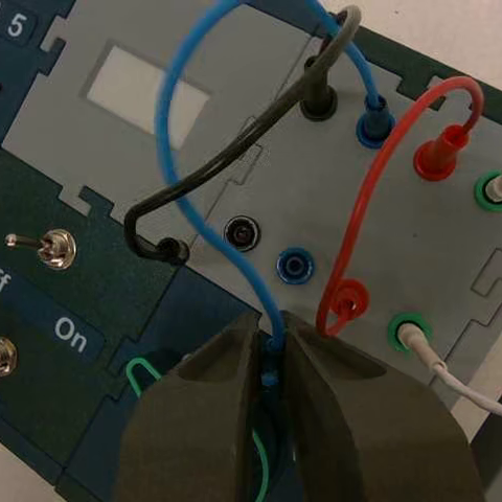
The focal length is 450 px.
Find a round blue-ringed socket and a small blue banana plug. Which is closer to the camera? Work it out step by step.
Round blue-ringed socket: pixel (296, 265), depth ~ 16.3 cm
Small blue banana plug: pixel (270, 366), depth ~ 12.9 cm
Comparison: 12.9 < 16.3
Closer: small blue banana plug
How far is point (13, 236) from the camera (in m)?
0.165
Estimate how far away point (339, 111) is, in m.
0.163
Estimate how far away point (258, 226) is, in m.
0.168
